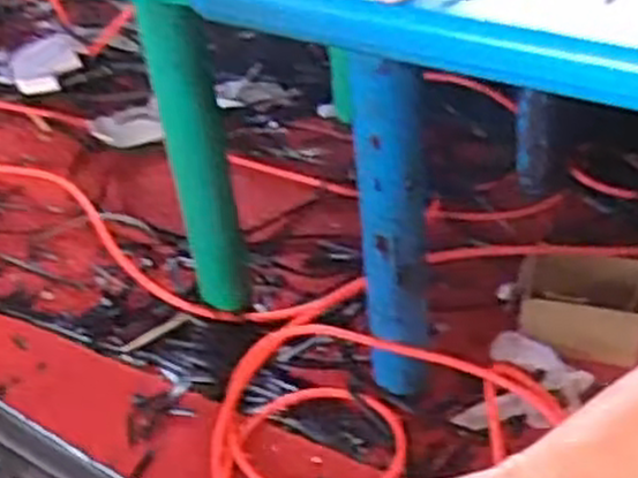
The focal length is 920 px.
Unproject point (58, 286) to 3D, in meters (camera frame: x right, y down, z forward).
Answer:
(-0.341, 0.062, 1.187)

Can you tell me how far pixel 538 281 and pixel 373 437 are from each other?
0.896 ft

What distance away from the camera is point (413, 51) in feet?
2.002

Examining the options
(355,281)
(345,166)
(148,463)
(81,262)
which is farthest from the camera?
(345,166)

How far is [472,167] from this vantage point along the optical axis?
1.373 metres

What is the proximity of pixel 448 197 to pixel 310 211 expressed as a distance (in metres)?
0.190

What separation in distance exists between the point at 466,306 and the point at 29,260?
0.599 m

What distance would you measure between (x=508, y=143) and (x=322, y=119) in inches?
11.55

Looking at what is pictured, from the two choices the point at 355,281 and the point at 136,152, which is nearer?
the point at 355,281

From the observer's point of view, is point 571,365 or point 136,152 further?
point 136,152

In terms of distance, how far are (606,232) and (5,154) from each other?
3.025 feet

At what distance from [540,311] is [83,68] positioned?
0.954 metres

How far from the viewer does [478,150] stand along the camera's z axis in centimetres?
137.8

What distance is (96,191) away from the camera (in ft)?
4.495

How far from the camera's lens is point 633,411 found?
30.2 centimetres

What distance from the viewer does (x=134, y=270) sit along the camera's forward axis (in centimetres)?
117.0

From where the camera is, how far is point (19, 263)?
1253 mm

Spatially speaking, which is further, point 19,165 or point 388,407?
point 19,165

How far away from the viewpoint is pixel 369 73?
0.721 meters

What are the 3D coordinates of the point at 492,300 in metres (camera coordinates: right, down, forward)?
(0.210, 0.075, 1.116)

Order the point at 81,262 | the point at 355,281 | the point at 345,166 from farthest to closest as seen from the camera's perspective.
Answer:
the point at 345,166, the point at 81,262, the point at 355,281

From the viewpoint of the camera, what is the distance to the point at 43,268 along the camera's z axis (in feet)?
4.024

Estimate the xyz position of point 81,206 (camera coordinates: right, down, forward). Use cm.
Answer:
(-33.7, -4.5, 129.3)
